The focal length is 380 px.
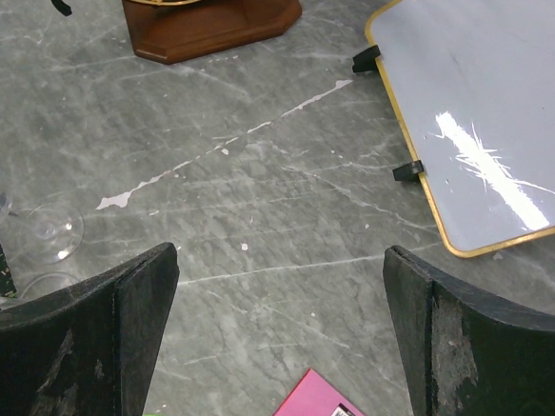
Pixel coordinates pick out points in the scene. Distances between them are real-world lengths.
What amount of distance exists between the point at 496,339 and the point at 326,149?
0.365 meters

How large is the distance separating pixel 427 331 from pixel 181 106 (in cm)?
40.7

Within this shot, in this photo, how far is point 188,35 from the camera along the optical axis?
1.506ft

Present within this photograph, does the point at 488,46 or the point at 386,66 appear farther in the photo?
the point at 386,66

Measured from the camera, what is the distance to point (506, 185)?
0.338 meters

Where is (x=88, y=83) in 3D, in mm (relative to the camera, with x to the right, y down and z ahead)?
(-229, -151, 459)

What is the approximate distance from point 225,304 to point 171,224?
4.03 inches

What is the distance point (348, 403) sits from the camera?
0.341 meters

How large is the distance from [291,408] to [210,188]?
9.19 inches

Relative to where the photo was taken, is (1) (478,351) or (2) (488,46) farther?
(2) (488,46)

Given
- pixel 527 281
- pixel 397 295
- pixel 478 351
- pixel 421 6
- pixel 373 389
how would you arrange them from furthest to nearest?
pixel 421 6, pixel 527 281, pixel 373 389, pixel 397 295, pixel 478 351

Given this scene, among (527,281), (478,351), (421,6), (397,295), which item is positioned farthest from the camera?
(421,6)

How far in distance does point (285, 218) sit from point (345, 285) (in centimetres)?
9.3

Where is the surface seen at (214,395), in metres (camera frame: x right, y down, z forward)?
(-0.059, 0.176, 0.352)

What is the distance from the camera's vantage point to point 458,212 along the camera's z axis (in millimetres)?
360

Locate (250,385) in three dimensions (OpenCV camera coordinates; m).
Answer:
(-0.025, 0.167, 0.354)

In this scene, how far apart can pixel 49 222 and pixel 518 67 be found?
0.501m

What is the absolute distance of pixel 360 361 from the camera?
356 millimetres

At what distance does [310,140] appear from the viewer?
42.7 cm

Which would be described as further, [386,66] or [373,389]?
[386,66]

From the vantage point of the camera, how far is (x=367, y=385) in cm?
35.0

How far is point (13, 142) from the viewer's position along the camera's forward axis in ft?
1.439

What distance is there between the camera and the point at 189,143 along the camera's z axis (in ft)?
1.413
